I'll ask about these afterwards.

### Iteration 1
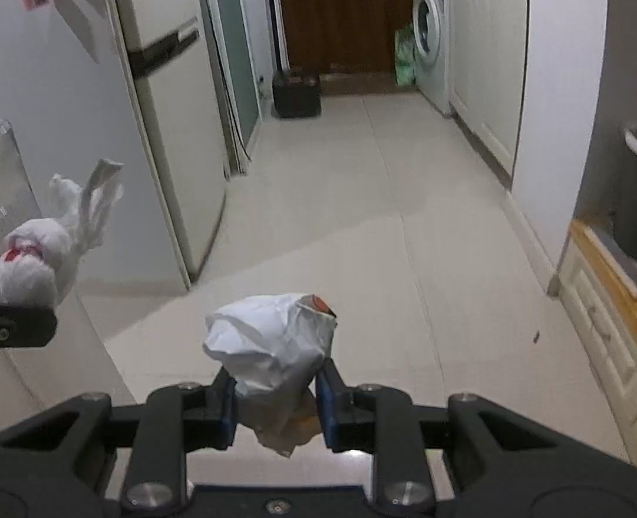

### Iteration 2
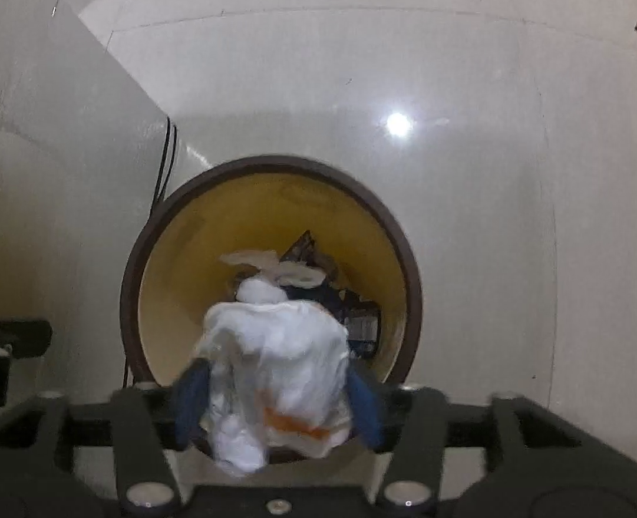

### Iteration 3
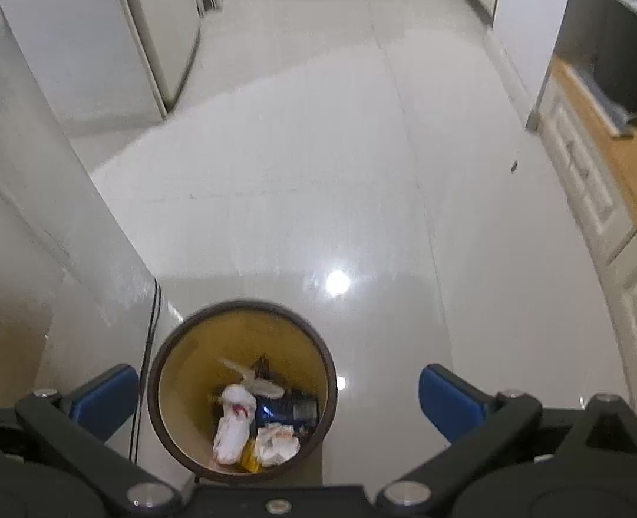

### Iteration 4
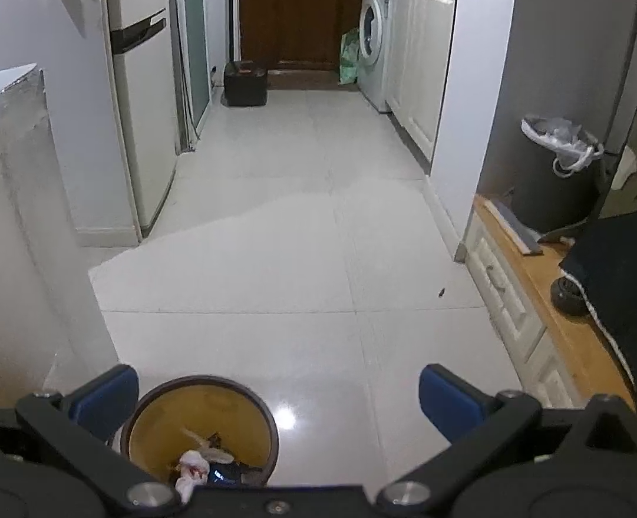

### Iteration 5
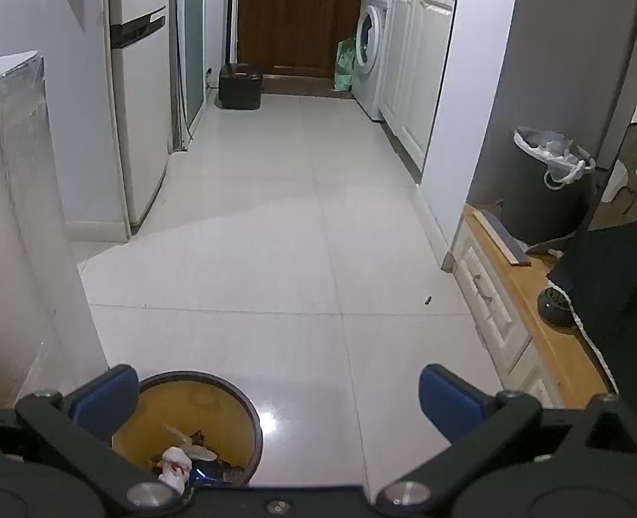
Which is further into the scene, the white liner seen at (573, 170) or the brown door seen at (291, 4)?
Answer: The brown door
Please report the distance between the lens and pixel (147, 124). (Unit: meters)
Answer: 1.41 meters
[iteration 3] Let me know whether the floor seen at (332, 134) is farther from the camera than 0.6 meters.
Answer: Yes
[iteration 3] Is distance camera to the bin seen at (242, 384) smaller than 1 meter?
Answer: Yes
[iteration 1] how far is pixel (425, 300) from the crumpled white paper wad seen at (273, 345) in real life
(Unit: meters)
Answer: 1.11 meters
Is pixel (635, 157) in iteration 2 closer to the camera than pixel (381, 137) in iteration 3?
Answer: Yes
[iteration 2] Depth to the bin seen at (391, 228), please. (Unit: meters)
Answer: 0.33 meters
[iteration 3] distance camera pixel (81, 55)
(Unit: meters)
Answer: 0.96 meters
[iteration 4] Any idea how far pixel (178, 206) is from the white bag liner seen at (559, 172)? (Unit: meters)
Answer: 1.30 meters
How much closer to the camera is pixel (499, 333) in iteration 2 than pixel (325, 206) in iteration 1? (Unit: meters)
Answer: 1.03 meters
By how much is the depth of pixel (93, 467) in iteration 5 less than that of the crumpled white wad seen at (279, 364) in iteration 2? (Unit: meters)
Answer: 0.06 meters
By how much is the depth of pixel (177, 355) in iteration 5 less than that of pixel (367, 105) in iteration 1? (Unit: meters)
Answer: 1.40 meters
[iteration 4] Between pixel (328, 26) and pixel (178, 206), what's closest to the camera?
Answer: Pixel (178, 206)
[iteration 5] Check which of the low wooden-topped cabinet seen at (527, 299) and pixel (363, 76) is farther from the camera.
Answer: Pixel (363, 76)
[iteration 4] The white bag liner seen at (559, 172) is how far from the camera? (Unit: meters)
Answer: 1.00 meters
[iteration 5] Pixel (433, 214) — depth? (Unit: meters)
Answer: 1.56 meters
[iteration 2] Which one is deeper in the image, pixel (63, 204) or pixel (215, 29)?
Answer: Pixel (215, 29)
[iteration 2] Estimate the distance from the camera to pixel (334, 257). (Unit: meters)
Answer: 0.52 meters
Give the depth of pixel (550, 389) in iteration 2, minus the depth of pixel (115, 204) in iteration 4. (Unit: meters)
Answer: -0.76 meters
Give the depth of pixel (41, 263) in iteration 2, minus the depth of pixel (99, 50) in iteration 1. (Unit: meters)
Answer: -0.45 meters
